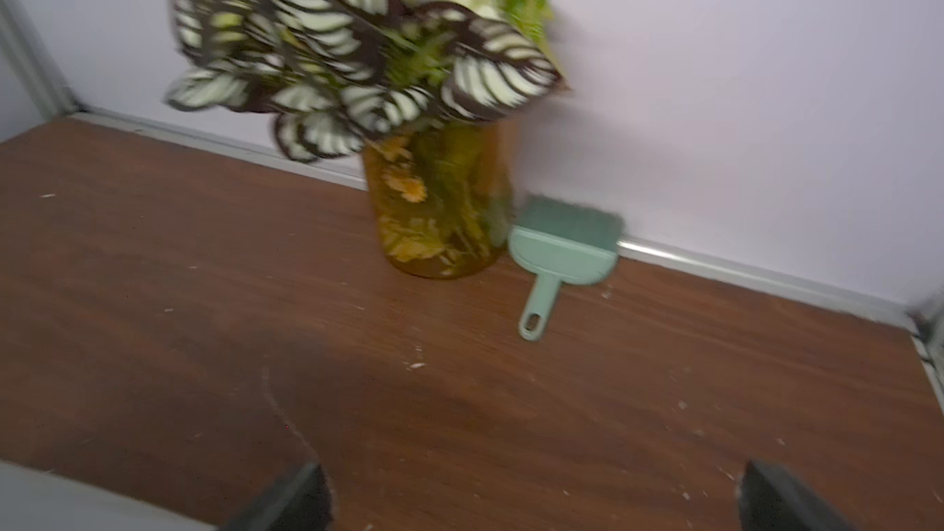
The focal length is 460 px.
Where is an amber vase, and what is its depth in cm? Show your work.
Pixel: (436, 172)
Edges: (372, 203), (511, 197)
Size in pixels = √((511 - 372)² + (203 - 197)²) = 139 px
Physical size ≈ 13.2 cm
Distance from the camera = focal length × physical size / size in pixels = 460 × 13.2 / 139 = 43.7 cm
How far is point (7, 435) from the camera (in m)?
0.355
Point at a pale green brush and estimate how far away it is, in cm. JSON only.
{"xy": [565, 238], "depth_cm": 52.2}
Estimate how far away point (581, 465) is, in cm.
35.4
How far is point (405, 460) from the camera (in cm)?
35.1
